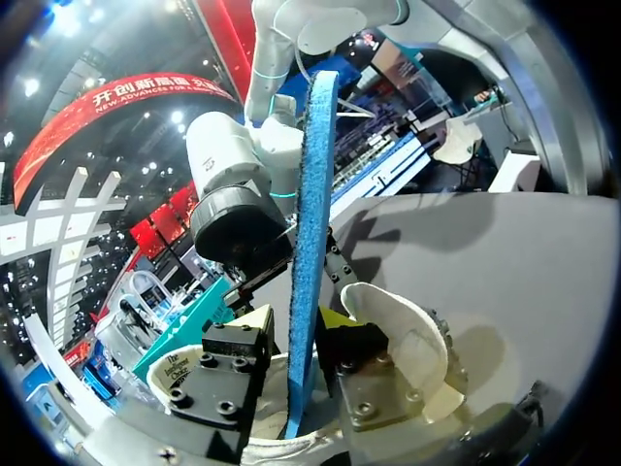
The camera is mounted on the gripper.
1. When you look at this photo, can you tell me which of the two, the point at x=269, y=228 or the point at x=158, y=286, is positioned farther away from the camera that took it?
The point at x=158, y=286, it's more distant.
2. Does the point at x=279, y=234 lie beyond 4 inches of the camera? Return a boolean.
true
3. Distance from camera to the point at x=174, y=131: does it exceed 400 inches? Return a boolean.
false
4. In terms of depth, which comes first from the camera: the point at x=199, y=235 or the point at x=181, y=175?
The point at x=199, y=235 is the nearer one.
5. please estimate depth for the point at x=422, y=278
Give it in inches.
Estimated at 9.2 inches.
